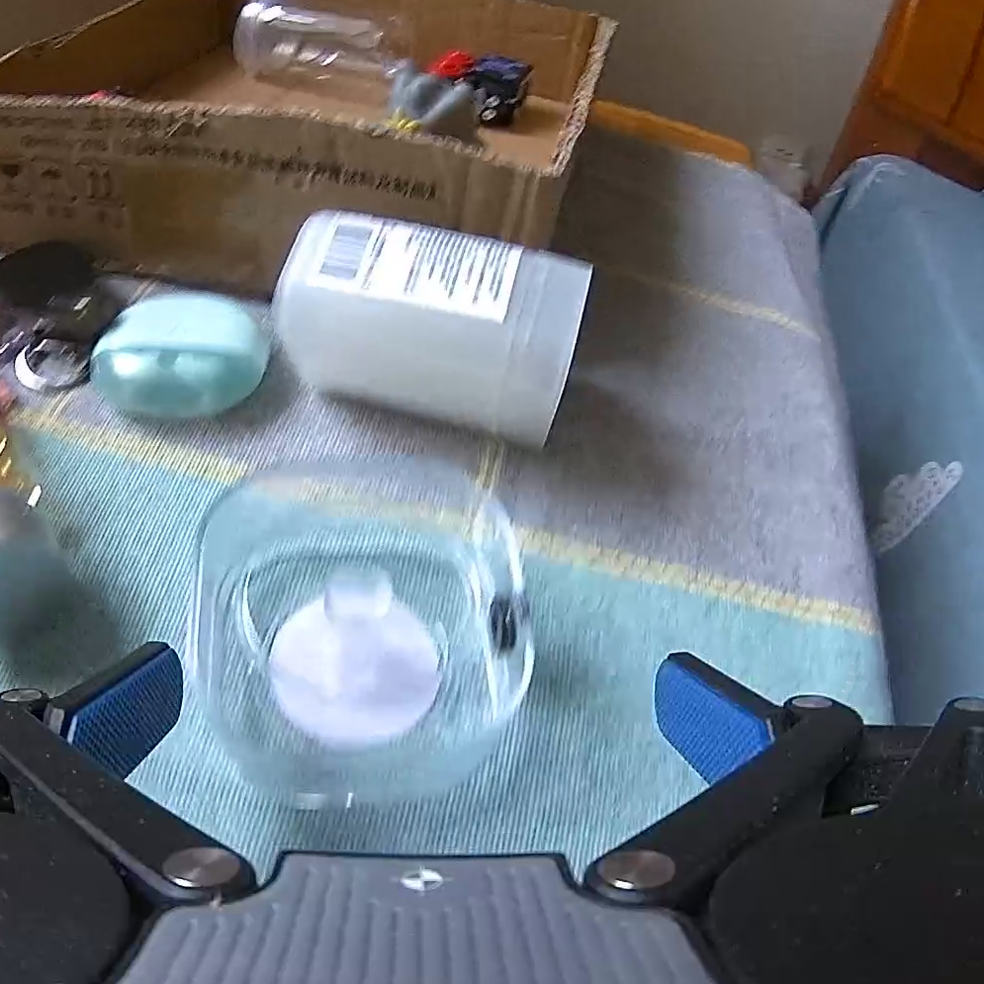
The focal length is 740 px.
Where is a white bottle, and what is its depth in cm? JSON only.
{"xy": [404, 315], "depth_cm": 19.0}
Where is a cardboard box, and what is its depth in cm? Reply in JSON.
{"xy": [125, 137], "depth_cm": 22.1}
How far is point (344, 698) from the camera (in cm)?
17.9
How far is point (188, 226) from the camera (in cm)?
24.7
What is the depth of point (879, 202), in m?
0.726
